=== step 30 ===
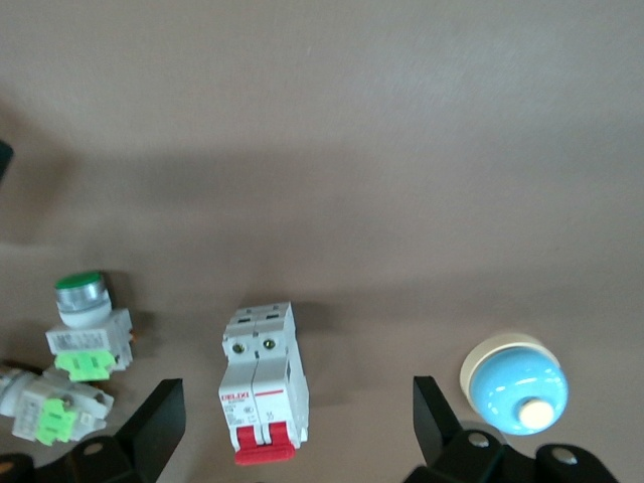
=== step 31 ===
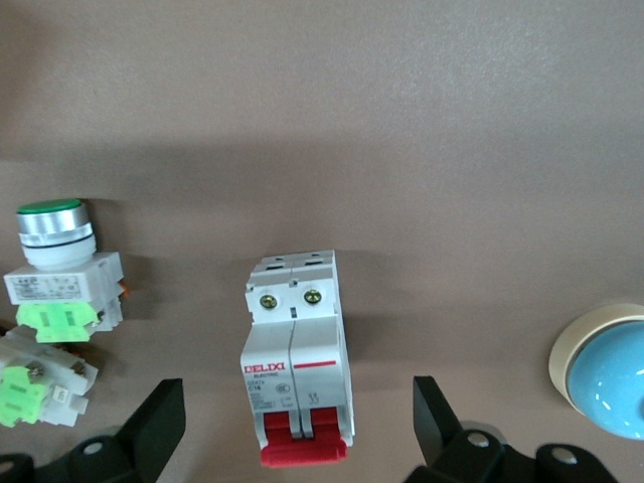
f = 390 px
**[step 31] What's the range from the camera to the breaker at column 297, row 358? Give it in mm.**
137 mm

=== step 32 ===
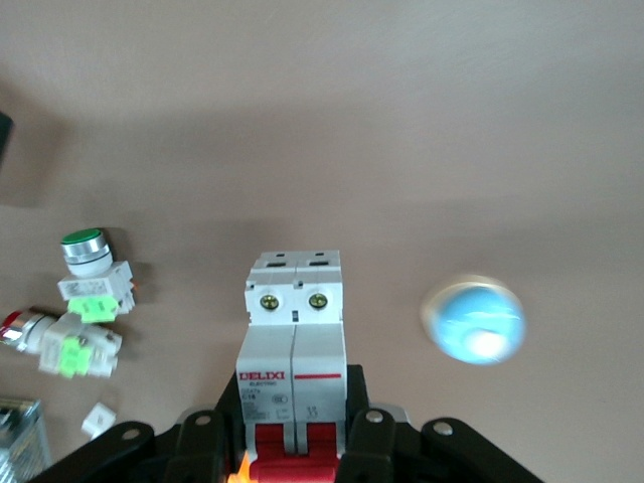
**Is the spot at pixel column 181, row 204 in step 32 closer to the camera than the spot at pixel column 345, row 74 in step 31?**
nope

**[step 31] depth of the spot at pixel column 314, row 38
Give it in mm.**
165 mm

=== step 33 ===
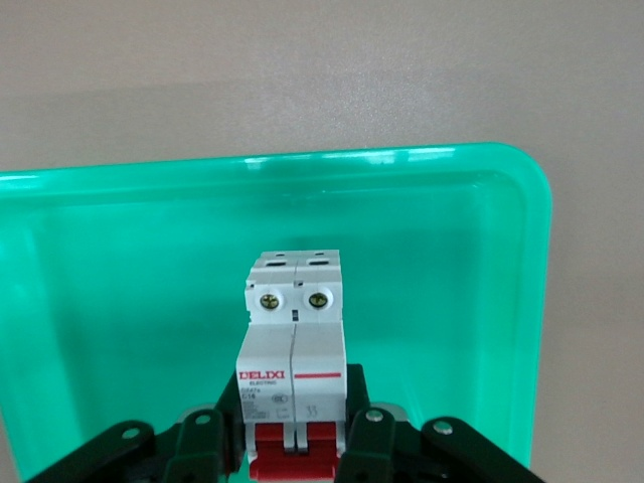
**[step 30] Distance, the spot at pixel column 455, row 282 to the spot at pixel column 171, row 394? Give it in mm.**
184 mm

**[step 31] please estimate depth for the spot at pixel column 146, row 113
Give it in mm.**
176 mm

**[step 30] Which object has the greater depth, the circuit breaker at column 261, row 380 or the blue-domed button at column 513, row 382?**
the blue-domed button

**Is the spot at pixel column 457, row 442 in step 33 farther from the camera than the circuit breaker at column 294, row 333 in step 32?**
nope

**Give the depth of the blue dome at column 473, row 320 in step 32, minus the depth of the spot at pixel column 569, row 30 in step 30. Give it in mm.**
55 mm

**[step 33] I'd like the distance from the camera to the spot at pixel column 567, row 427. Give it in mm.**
277 mm

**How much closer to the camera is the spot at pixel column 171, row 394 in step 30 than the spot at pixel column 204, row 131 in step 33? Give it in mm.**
94 mm

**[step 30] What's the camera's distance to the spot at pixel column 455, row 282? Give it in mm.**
254 mm

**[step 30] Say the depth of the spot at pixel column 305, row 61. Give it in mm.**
217 mm

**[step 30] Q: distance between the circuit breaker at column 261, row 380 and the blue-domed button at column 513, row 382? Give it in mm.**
154 mm

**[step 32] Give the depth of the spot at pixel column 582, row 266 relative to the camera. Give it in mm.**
286 mm

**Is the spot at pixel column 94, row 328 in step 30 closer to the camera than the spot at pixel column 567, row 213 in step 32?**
yep

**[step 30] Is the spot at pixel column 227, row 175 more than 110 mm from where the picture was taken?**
yep

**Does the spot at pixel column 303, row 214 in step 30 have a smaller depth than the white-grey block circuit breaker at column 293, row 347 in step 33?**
nope

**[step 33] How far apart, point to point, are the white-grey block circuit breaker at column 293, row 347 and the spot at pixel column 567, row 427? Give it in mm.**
252 mm

